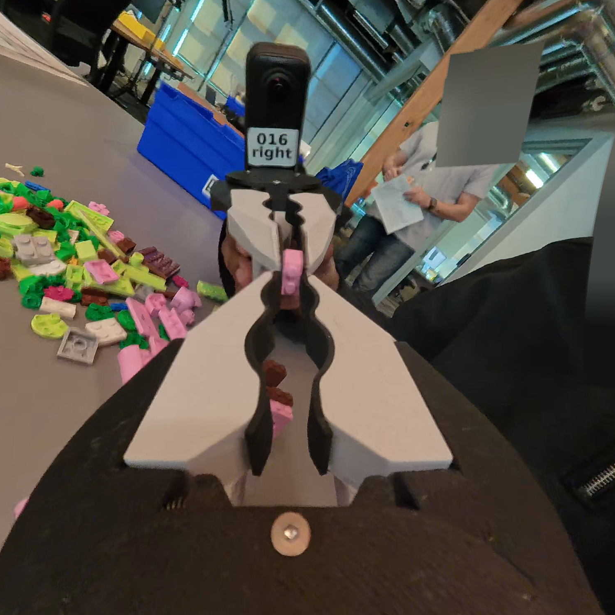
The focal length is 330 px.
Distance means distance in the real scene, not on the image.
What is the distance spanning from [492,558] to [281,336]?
309mm

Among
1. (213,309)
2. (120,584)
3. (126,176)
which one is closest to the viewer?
(120,584)

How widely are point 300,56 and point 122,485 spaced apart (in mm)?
257

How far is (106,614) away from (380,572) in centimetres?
3.6

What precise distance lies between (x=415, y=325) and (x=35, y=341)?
381mm

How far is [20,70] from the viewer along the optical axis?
0.42 meters

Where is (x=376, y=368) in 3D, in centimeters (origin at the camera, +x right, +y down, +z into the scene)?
(1.8, 1.6, 8.6)

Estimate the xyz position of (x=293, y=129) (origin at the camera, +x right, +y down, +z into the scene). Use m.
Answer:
(-0.011, -0.136, 0.254)

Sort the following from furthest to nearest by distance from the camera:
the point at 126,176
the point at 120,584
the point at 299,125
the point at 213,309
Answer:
the point at 126,176 > the point at 213,309 > the point at 299,125 > the point at 120,584

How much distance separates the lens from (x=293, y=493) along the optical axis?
0.662ft

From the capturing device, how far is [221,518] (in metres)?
0.05

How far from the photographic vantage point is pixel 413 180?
191.0cm

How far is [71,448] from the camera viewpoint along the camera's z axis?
6.5 cm

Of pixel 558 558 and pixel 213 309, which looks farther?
pixel 213 309

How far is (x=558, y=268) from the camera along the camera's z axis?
1.076ft

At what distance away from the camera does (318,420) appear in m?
0.07

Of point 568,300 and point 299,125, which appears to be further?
point 568,300

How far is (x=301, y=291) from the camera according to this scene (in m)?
0.14

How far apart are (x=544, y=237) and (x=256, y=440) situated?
3.45 metres

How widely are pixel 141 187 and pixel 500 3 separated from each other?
10.575 feet

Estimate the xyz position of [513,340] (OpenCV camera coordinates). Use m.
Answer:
(0.195, 0.032, 0.324)

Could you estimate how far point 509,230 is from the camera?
2.93 metres

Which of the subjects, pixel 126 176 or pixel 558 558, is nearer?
pixel 558 558
